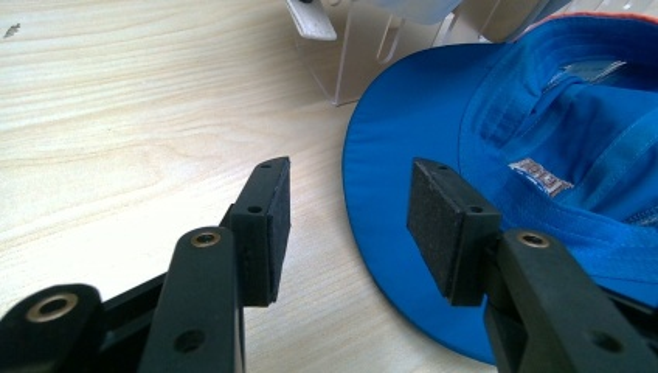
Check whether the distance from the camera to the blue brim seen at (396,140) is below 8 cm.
No.
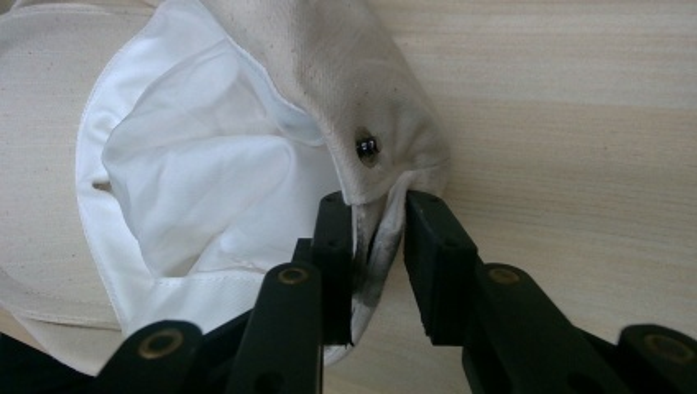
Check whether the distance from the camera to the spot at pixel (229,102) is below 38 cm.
Yes.
